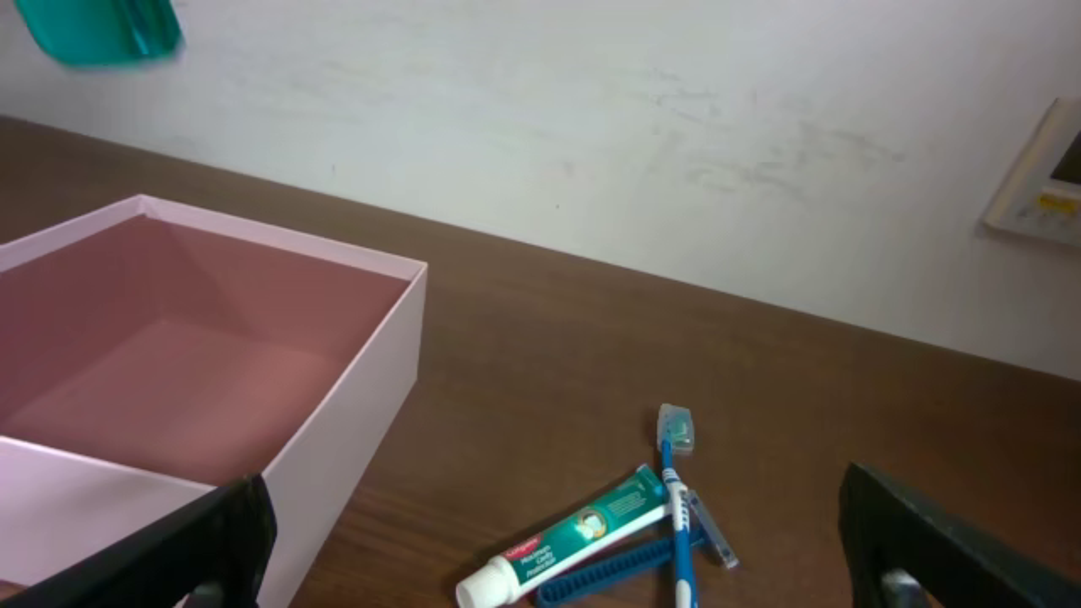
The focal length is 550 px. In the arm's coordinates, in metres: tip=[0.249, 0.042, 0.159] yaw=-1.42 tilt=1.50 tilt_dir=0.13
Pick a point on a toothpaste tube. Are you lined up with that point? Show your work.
Toothpaste tube: pixel (629, 507)
Where the gripper would land if lowered straight down: below the picture
Error right in the picture ≈ 0.084 m
Error up in the picture ≈ 0.147 m
Picture right, in the arm's axes = (cos(yaw), sin(yaw)) = (cos(-1.42), sin(-1.42)) = (0.150, -0.989)
Picture up, in the arm's axes = (-sin(yaw), cos(yaw)) = (0.989, 0.150)
Move = error right * picture right + error up * picture up = 0.084 * (0.150, -0.989) + 0.147 * (0.989, 0.150) = (0.158, -0.061) m
Goal = tip + move = (0.249, 0.042) + (0.158, -0.061) = (0.407, -0.019) m
Length of the move = sqrt(0.158^2 + (-0.061)^2) = 0.169 m
Lined up (within 0.02 m)? 0.169 >= 0.02, so no
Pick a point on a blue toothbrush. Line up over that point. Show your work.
Blue toothbrush: pixel (673, 421)
Where the gripper would land if lowered straight down: below the picture
Error right in the picture ≈ 0.126 m
Error up in the picture ≈ 0.227 m
Picture right, in the arm's axes = (cos(yaw), sin(yaw)) = (cos(-1.42), sin(-1.42)) = (0.150, -0.989)
Picture up, in the arm's axes = (-sin(yaw), cos(yaw)) = (0.989, 0.150)
Move = error right * picture right + error up * picture up = 0.126 * (0.150, -0.989) + 0.227 * (0.989, 0.150) = (0.243, -0.091) m
Goal = tip + move = (0.249, 0.042) + (0.243, -0.091) = (0.492, -0.049) m
Length of the move = sqrt(0.243^2 + (-0.091)^2) = 0.259 m
Already lined up (within 0.02 m)? 0.259 >= 0.02, so no
